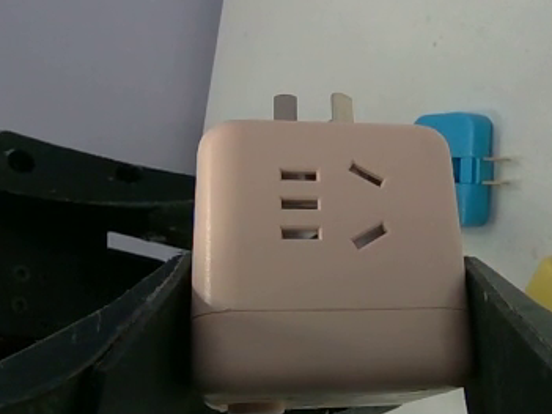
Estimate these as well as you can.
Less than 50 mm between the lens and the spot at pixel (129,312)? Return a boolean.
False
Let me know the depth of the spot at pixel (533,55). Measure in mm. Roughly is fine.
303
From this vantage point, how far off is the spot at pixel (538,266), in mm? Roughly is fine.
274
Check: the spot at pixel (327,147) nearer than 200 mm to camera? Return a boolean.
True
